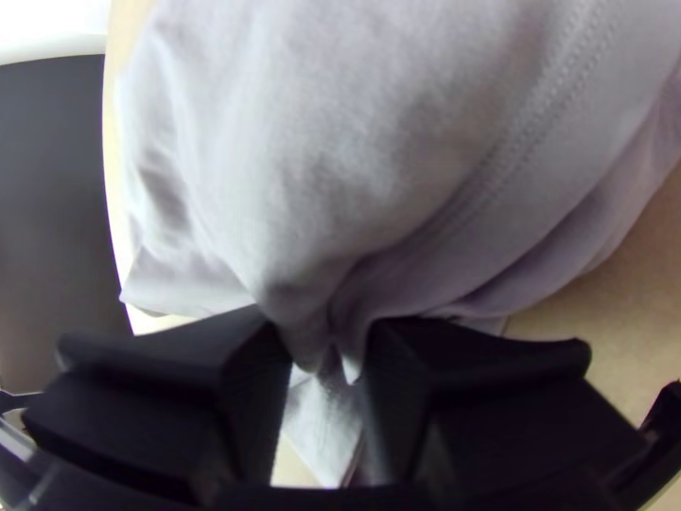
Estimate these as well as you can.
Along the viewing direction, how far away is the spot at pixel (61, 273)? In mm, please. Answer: Approximately 1135 millimeters.
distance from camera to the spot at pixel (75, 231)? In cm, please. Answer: That's 115.0 centimeters.
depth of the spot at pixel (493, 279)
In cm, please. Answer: Approximately 8.4 centimeters.
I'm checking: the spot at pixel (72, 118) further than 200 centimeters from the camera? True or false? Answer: False
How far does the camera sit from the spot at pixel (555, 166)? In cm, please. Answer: 6.1 centimeters, roughly.
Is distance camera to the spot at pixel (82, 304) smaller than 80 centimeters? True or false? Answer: False
